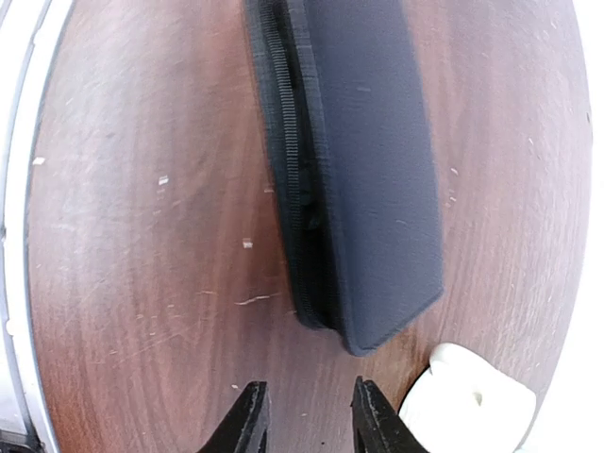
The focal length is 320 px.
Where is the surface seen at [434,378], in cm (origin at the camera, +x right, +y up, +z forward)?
(10.2, -12.3, 22.2)

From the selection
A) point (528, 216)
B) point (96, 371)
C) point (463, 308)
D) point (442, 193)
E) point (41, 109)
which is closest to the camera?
point (41, 109)

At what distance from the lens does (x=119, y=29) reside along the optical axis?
126mm

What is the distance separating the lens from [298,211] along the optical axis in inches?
6.66

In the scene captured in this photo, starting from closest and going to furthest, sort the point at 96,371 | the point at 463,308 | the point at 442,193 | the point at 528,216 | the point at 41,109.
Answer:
the point at 41,109, the point at 96,371, the point at 442,193, the point at 463,308, the point at 528,216

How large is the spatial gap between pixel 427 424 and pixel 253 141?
236mm

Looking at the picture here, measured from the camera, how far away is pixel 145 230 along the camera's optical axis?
0.146 metres

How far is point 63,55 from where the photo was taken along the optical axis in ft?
0.379

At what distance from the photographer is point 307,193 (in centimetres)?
16.6

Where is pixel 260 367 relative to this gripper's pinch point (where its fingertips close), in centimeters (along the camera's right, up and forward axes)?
(-3.0, -3.1, 8.6)

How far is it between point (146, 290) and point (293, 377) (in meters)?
0.106

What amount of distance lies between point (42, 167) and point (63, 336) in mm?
88

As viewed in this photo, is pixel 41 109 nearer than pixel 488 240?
Yes

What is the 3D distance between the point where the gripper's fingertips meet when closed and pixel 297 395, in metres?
0.115

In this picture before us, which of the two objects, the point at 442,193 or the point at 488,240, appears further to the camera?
the point at 488,240

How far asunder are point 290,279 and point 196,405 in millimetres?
97

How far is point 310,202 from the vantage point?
0.167 m

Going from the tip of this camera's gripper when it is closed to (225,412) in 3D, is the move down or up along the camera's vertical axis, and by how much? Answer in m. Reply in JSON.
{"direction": "down", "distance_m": 0.062}

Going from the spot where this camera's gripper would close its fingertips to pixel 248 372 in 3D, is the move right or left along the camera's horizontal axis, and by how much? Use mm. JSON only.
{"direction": "left", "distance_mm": 36}

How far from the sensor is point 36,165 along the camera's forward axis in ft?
0.386

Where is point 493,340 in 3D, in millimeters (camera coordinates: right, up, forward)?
(198, -123, 285)

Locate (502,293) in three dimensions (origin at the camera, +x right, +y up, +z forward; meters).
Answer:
(0.201, -0.071, 0.281)

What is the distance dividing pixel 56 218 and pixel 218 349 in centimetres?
11.3

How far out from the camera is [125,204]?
5.52 inches

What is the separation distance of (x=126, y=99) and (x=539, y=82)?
424 mm

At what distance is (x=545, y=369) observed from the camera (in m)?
0.391

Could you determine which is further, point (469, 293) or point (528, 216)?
point (528, 216)
